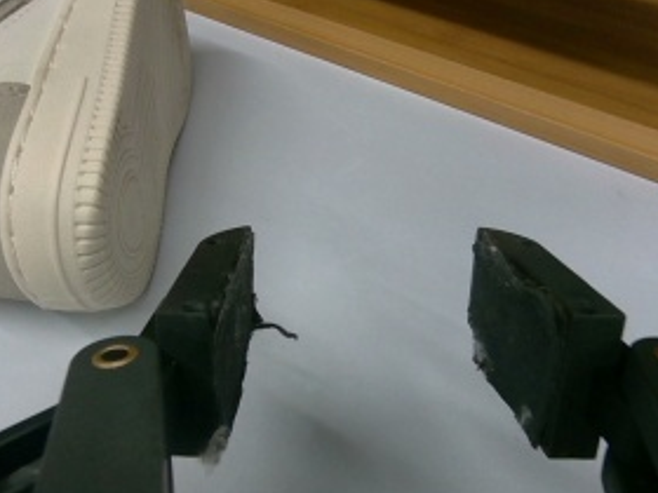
Distance of the spot at 22,48 relative to the spot at 421,22 in millimetres? Digits only. 199
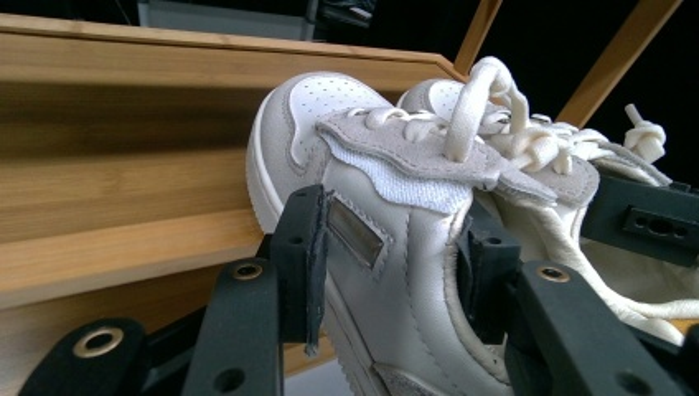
Distance of the spot at 244,68 relative to the spot at 533,287 in millimetres? Digits only. 268
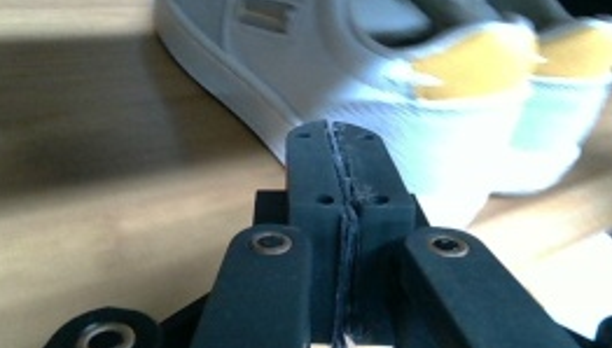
Distance of the spot at 206,134 relative to the spot at 178,323 in millimetres? Digits only. 110
